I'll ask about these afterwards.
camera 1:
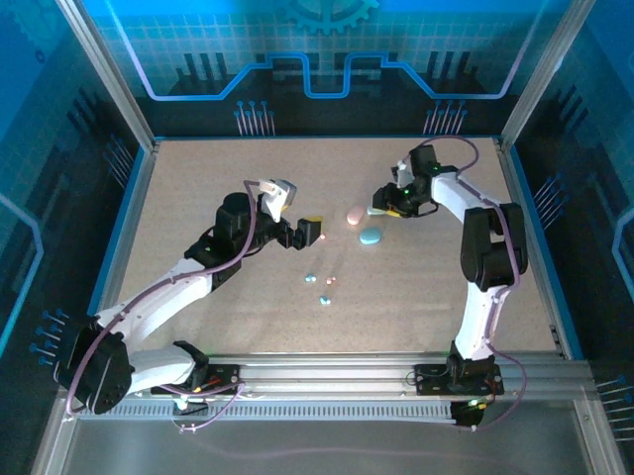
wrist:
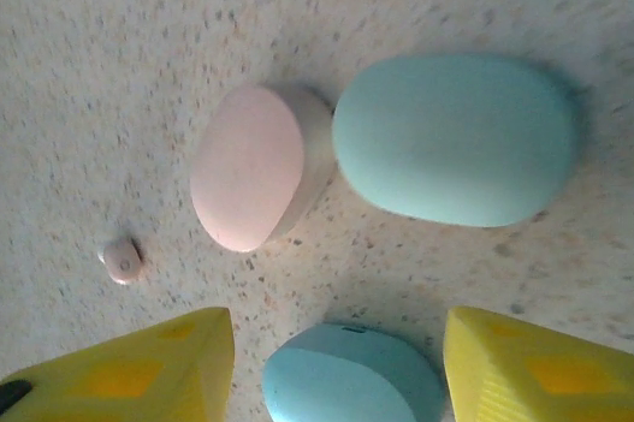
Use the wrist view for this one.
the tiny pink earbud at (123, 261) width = 17 mm
